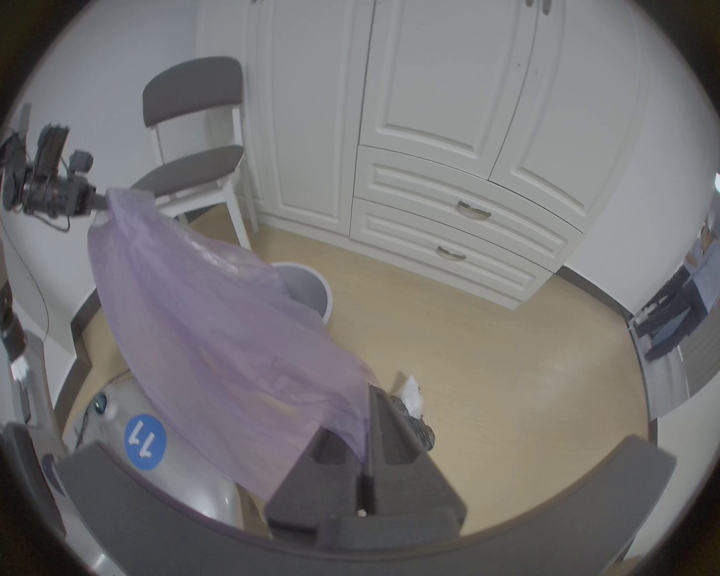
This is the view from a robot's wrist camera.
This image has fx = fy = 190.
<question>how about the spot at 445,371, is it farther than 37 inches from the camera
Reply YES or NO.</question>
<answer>NO</answer>
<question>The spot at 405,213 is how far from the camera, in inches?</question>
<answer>24.9 inches</answer>
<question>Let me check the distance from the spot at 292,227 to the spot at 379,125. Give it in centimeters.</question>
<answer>60.4 centimeters</answer>
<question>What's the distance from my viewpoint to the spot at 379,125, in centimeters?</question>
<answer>45.5 centimeters</answer>
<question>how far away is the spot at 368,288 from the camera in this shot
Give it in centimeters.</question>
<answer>73.5 centimeters</answer>
